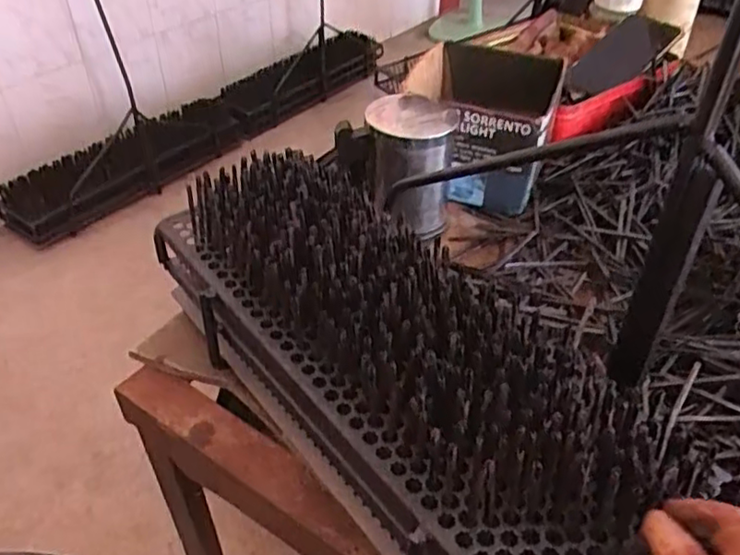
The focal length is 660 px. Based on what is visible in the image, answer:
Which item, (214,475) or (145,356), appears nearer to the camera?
(214,475)

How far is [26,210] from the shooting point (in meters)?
1.492

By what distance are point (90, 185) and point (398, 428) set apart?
1.445 metres

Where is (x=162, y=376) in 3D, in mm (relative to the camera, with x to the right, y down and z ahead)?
(-156, 75, 494)

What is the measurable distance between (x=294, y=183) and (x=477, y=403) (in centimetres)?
22.8

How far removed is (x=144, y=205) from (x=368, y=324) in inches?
51.78

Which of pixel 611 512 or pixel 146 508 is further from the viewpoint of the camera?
pixel 146 508

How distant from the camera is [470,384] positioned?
327mm

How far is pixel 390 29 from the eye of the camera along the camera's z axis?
250.3cm

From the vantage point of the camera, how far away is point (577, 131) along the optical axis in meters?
0.725

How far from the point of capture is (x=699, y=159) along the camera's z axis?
28.4cm

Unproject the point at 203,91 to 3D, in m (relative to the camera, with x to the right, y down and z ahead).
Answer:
(-0.483, -0.539, 1.900)

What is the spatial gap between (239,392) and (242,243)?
118mm

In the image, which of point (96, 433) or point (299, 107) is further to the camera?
point (299, 107)

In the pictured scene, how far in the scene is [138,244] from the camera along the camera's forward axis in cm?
146.6

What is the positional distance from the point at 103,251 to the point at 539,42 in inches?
41.65

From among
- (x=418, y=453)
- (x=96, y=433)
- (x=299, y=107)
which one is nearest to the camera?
(x=418, y=453)

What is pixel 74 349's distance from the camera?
4.295ft

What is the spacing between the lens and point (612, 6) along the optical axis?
86.3 cm

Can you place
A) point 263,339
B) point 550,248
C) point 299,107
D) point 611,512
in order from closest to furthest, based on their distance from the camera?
point 611,512, point 263,339, point 550,248, point 299,107

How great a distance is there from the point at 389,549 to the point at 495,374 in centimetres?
13.2

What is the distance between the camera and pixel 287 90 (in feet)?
6.530

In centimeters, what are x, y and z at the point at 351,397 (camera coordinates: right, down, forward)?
(-1.1, 6.8, 36.8)
